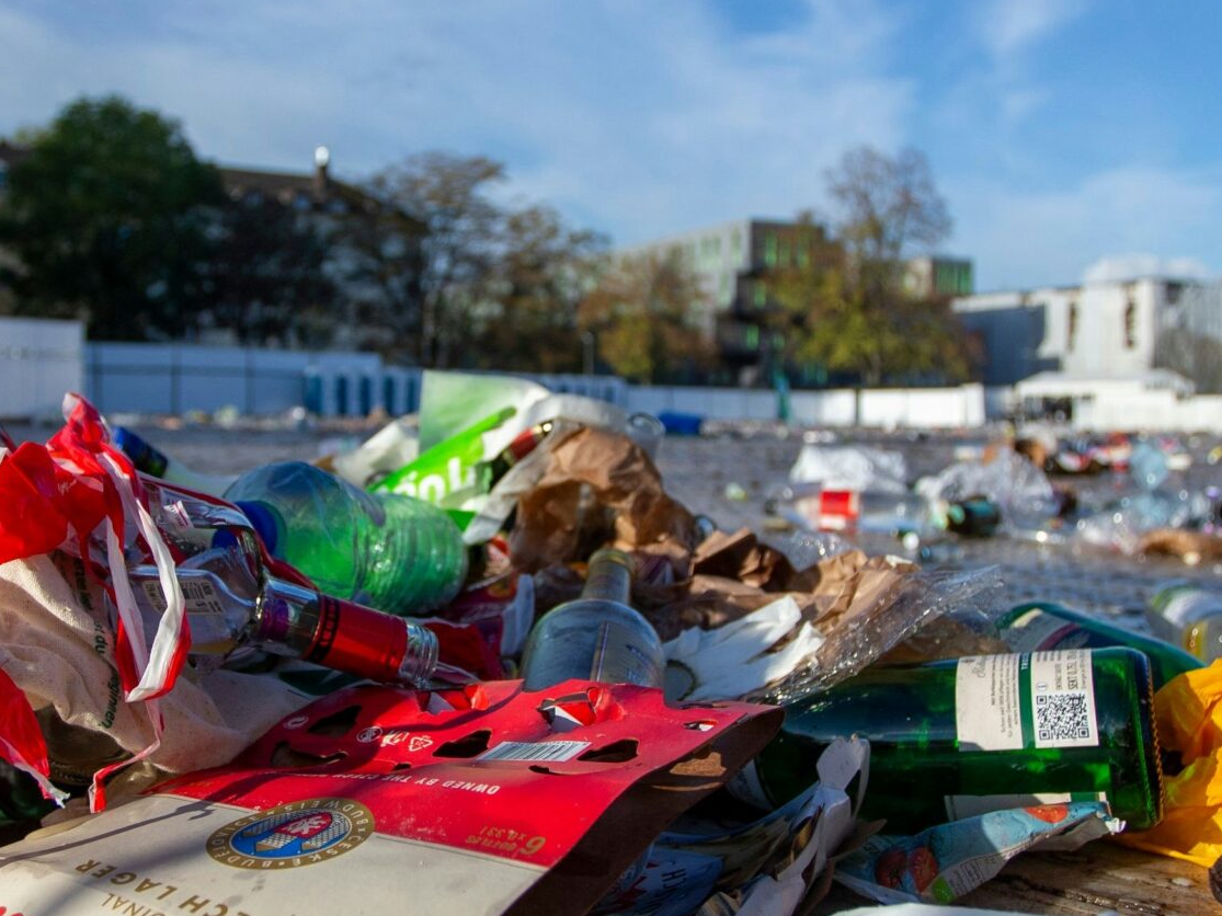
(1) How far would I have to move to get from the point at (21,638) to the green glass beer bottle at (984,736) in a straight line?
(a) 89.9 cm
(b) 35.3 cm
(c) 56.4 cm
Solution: (b)
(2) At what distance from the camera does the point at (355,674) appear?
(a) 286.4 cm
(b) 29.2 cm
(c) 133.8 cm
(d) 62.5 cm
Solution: (d)
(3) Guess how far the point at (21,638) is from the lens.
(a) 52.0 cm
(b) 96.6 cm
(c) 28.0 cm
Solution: (a)
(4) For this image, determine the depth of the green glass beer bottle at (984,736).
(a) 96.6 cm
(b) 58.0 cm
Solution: (b)
